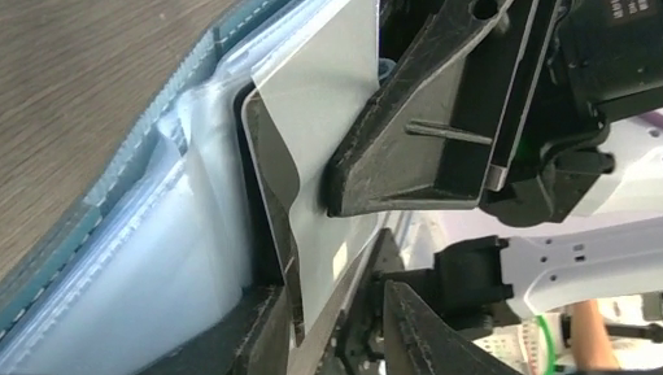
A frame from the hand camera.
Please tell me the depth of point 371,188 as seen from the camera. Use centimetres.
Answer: 15.1 cm
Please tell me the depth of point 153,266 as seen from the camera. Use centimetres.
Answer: 9.1 cm
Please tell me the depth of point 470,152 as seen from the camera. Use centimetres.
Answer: 19.0 cm
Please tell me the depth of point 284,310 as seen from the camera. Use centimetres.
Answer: 13.4 cm
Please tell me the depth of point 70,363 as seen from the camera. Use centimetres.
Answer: 7.9 cm
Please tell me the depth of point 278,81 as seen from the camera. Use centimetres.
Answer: 10.7 cm
